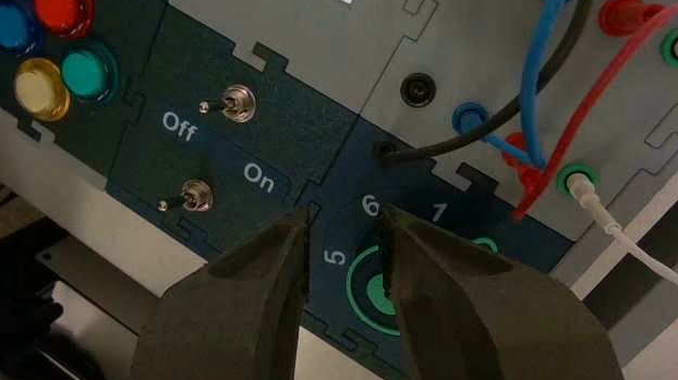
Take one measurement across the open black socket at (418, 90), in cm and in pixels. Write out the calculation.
True size ≈ 1.4 cm
Edges: (400, 90), (436, 90)
Apparent size = 436 - 400 = 36 px
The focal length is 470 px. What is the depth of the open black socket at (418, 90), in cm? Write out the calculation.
Depth = focal length × true size / apparent size = 470 × 1.4 / 36 = 18.3 cm
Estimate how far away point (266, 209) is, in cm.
22.0
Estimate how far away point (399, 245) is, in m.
0.11
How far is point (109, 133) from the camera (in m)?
0.24
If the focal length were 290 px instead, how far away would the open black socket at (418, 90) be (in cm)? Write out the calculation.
Depth = focal length × true size / apparent size = 290 × 1.4 / 36 = 11.3 cm
